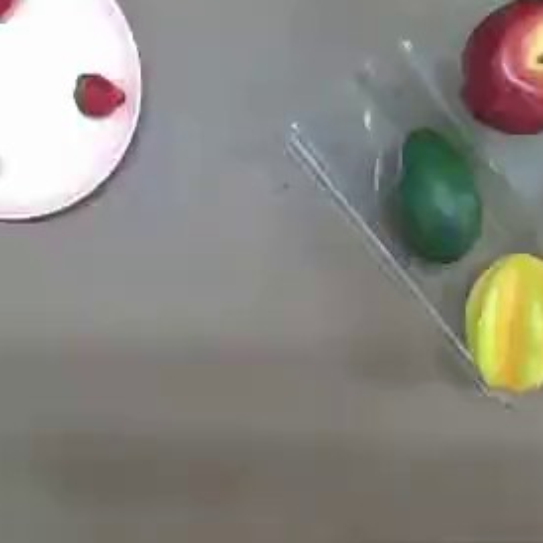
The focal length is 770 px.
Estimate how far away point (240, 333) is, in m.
0.63
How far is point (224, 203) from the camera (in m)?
0.61
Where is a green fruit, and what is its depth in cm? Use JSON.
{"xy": [433, 209], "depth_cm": 53.6}
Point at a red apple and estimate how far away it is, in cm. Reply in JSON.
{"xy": [530, 60], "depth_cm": 44.9}
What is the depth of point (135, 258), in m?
0.61
